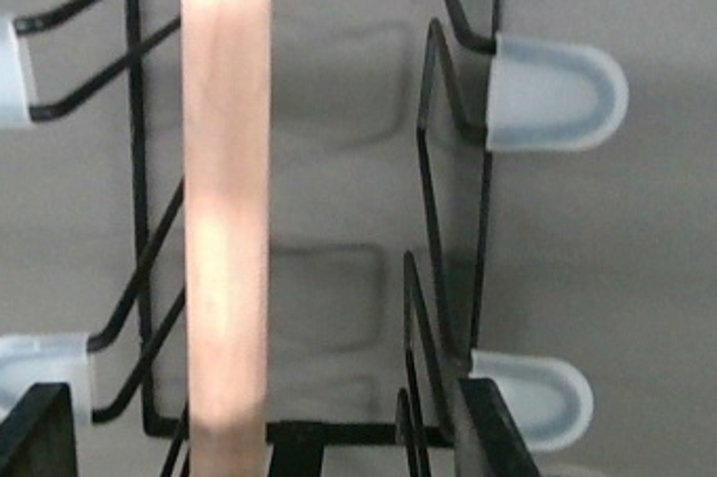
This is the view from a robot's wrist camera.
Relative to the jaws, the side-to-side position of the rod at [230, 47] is 0.1 inches left.
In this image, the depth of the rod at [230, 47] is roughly 4.7 inches.
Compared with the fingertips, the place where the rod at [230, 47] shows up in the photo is higher.
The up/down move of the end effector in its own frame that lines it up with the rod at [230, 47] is 3.1 inches up.
